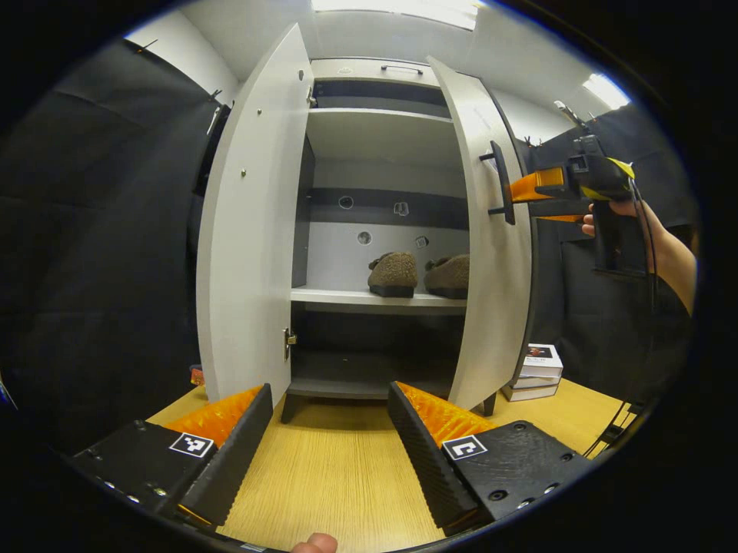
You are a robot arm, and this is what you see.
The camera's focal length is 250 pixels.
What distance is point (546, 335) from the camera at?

It's roughly 61 cm from the lens.

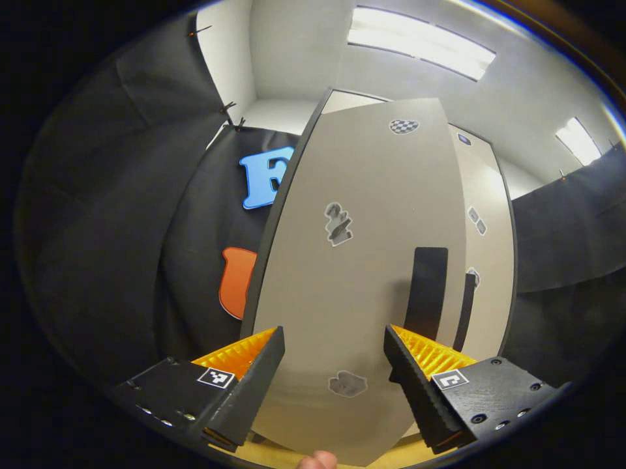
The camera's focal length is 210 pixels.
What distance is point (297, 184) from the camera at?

It's roughly 27 cm from the lens.

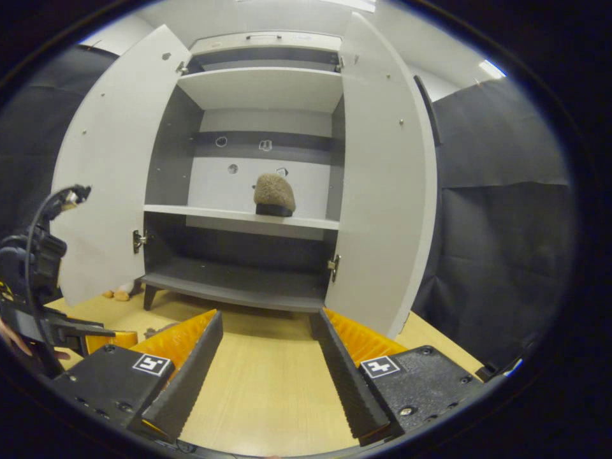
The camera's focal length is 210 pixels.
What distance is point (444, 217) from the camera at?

It's roughly 93 cm from the lens.

